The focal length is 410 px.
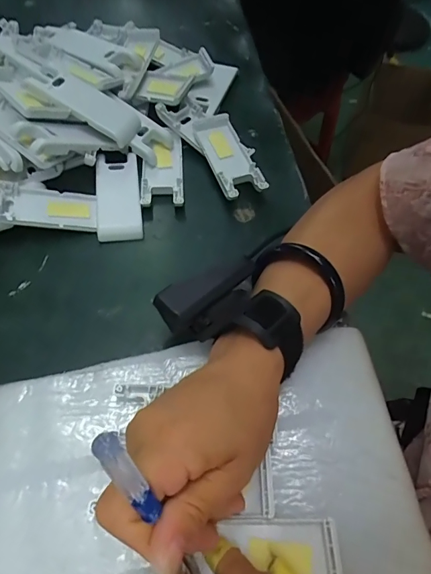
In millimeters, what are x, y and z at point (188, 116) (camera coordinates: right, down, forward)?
(-28, -178, 429)

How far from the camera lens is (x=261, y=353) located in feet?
0.782

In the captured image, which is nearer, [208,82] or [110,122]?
[110,122]

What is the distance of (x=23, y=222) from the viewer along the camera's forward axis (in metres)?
0.337

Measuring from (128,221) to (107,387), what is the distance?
0.151 meters

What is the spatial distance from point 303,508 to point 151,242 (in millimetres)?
235

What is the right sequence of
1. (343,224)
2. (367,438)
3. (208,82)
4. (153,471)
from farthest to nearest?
(208,82) > (343,224) > (367,438) > (153,471)

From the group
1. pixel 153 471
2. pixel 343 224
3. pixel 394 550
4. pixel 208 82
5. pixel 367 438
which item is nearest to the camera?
pixel 153 471

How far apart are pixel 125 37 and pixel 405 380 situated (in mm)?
977

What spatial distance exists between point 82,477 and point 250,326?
139mm

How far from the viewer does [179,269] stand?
13.61 inches

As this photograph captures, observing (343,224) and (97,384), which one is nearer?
(97,384)

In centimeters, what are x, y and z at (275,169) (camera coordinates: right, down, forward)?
(5.8, -11.4, 39.9)

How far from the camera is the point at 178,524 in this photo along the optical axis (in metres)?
0.180

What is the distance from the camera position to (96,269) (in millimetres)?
345

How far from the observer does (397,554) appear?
9.41 inches

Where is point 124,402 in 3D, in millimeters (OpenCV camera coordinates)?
(-59, 75, 269)

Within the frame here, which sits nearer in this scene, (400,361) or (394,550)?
(394,550)

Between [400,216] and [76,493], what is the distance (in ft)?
0.913

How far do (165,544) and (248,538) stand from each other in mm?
82

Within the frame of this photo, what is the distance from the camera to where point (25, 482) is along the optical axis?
9.67 inches

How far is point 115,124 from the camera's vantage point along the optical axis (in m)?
0.381

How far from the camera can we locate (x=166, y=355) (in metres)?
0.292
